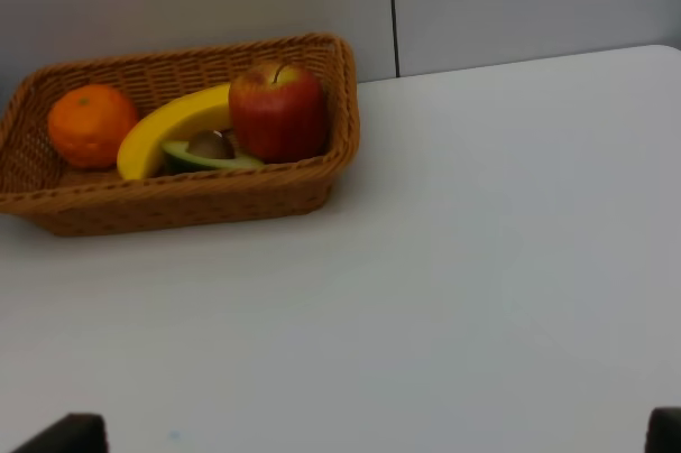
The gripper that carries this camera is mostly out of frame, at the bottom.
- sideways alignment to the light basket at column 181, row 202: Left: 0.136 m.
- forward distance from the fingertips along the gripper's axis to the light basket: 0.392 m.
